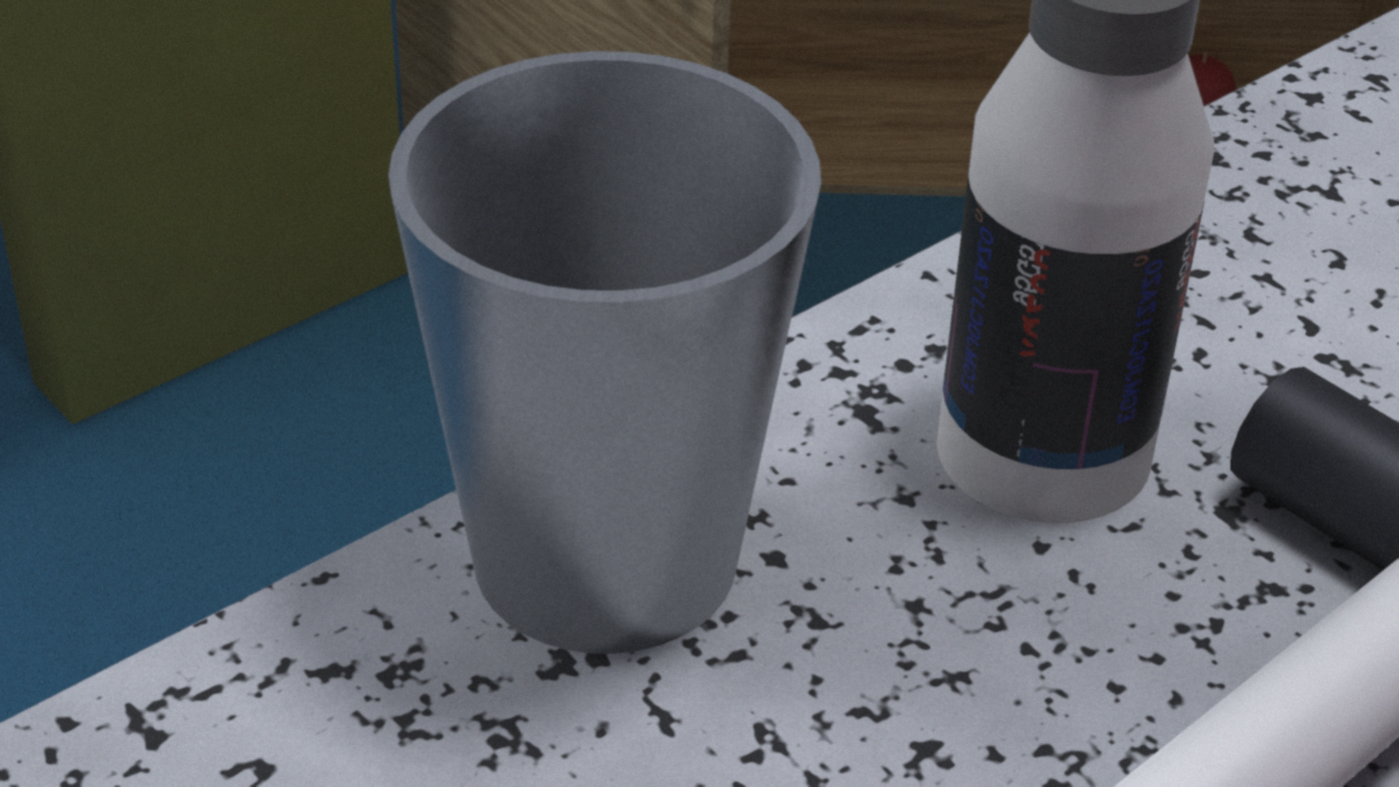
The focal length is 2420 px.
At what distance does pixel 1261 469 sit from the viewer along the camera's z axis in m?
0.490

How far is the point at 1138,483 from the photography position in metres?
0.501

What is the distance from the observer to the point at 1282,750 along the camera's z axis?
0.419 m

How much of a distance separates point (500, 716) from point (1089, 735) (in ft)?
0.362

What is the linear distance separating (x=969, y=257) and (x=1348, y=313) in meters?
0.125

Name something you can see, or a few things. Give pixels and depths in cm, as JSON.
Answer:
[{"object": "bottle", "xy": [1075, 260], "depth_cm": 45.3}]

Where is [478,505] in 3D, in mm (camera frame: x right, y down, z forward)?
(-41, 21, 450)

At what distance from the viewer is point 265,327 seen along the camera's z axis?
1.920m

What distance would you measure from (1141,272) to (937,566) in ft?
0.243

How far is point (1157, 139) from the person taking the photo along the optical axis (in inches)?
17.40

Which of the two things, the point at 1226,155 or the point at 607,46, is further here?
the point at 607,46

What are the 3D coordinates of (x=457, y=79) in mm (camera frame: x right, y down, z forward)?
(-193, -251, 1929)

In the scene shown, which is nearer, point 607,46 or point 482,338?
point 482,338

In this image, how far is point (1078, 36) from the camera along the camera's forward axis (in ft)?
1.418

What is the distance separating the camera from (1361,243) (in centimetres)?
57.2

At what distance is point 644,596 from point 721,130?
0.089 m

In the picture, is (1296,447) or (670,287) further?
(1296,447)

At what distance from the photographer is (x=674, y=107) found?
1.485ft
